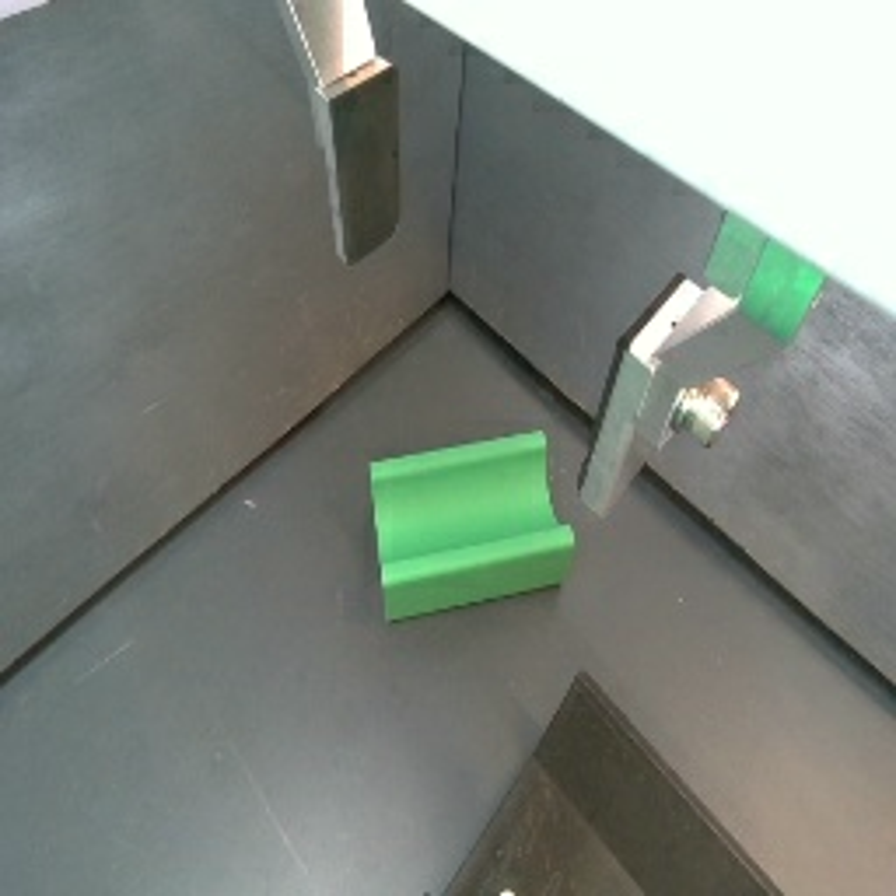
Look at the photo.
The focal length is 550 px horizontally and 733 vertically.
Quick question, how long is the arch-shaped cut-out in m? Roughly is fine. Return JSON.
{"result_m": 0.10}
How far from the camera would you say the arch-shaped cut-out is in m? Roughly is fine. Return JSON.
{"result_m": 0.30}
